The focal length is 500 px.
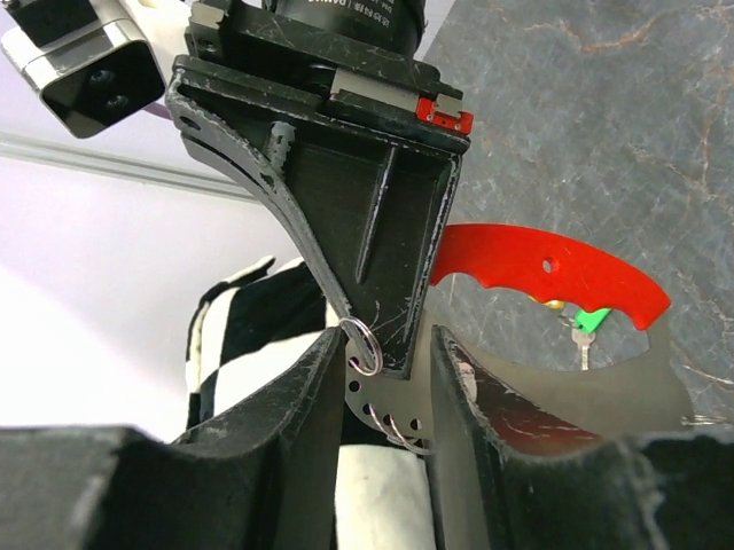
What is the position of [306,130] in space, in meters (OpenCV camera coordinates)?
(-0.020, -0.048, 0.167)

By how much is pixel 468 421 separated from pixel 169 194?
0.957 metres

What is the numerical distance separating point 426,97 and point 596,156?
33.0 centimetres

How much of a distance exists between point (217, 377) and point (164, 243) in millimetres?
330

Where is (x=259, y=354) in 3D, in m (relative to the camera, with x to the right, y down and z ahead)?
(-0.135, 0.101, 0.636)

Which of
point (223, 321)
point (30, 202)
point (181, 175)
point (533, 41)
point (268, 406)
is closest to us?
point (268, 406)

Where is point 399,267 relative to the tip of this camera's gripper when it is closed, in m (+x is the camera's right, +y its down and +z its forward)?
(0.006, -0.022, 0.026)

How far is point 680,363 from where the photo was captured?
338mm

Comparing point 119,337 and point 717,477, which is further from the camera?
point 119,337

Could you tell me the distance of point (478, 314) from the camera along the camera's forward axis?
1.838ft

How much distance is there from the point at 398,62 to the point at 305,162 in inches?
1.78

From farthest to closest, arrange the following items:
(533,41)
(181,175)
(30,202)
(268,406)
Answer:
(181,175)
(30,202)
(533,41)
(268,406)

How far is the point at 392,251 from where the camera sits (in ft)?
0.574

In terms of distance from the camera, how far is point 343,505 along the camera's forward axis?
50.5 centimetres

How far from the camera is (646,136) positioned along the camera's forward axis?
38.5 cm

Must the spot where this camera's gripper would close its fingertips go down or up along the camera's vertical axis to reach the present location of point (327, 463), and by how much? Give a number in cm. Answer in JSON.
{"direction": "down", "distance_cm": 2.0}

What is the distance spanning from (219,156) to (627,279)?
169 mm

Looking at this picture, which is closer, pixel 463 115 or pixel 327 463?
pixel 327 463

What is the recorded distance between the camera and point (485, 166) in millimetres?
584

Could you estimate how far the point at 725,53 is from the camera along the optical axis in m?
0.335

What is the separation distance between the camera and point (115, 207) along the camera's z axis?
877mm

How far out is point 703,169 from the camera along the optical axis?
0.340 m

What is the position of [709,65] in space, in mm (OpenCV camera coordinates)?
(248, -152, 344)

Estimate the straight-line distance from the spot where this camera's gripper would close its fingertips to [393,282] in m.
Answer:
0.030

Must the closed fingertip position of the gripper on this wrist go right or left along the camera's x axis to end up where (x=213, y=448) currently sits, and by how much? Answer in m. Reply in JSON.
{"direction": "left", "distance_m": 0.026}

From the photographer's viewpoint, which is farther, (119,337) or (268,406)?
(119,337)

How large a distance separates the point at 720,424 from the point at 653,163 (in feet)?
0.652
